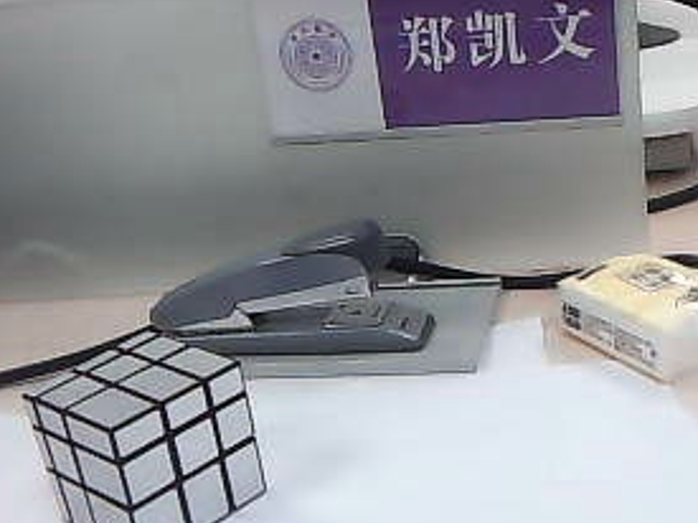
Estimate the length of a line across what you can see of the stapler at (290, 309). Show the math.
True span ~ 5.3 cm
Edge pixels: (288, 243), (293, 355)
Span in pixels = sqrt((293 - 288)**2 + (355 - 243)**2) = 112 px
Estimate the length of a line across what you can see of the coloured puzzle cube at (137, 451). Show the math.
True span ~ 8.2 cm
Edge pixels: (55, 497), (245, 393)
Span in pixels = sqrt((245 - 55)**2 + (497 - 393)**2) = 217 px
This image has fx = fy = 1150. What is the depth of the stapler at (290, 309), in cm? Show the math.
Distance from the camera = focal length * true span / span in pixels = 1150 * 5.3 / 112 = 54.4 cm
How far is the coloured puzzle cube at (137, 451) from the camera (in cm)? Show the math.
Distance from the camera = focal length * true span / span in pixels = 1150 * 8.2 / 217 = 43.5 cm
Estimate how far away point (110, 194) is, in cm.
63.5
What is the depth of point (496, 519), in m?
0.421
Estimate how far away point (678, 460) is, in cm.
44.1
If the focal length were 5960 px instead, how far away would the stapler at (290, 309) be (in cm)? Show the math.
Distance from the camera = focal length * true span / span in pixels = 5960 * 5.3 / 112 = 282.0 cm
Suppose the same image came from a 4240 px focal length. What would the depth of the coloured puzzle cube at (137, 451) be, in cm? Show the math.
Distance from the camera = focal length * true span / span in pixels = 4240 * 8.2 / 217 = 160.2 cm
